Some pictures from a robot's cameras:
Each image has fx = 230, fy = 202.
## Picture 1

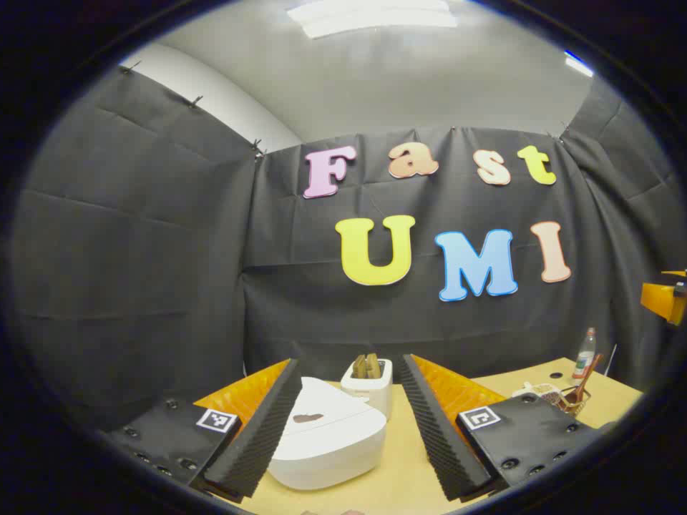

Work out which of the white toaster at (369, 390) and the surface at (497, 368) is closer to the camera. It looks like the white toaster at (369, 390) is nearer.
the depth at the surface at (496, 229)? About 86.6 cm.
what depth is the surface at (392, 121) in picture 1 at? The depth is 249.8 cm.
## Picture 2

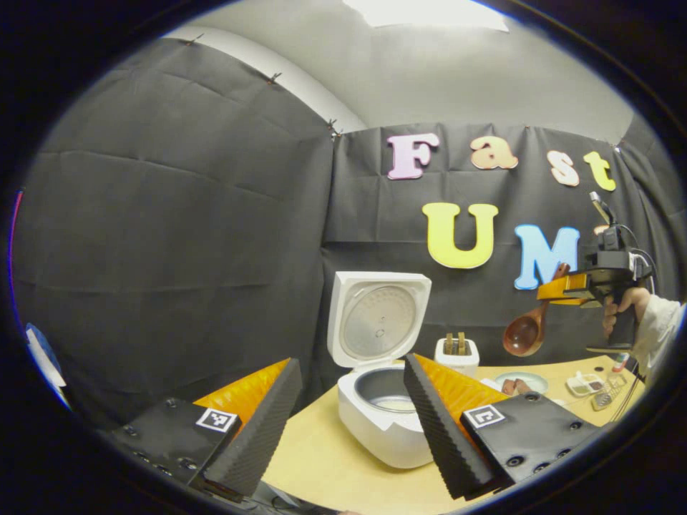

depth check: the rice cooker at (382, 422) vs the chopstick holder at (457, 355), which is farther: The chopstick holder is further.
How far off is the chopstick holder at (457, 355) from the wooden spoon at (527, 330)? Close to 30.3 cm.
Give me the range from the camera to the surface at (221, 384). About 67.4 cm from the camera.
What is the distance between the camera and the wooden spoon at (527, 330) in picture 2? The wooden spoon at (527, 330) in picture 2 sits about 27.4 cm away.
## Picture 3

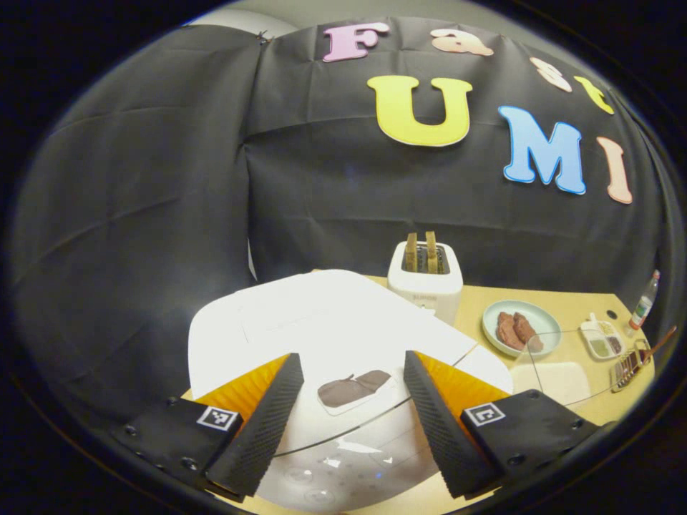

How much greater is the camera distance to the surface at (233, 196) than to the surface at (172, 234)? by 20.3 cm
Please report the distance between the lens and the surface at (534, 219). It's roughly 56.2 cm from the lens.
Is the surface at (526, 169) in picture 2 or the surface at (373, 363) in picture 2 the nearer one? Should be the surface at (373, 363) in picture 2.
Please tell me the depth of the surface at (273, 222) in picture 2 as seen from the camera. I'd estimate 97.0 cm.
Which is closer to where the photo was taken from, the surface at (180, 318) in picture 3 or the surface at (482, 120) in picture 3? the surface at (482, 120) in picture 3
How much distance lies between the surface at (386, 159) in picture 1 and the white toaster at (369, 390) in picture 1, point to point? About 117.9 cm, straight-line.
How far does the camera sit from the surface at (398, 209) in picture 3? Somewhere near 72.1 cm.
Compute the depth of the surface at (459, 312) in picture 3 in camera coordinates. I'd say 49.0 cm.
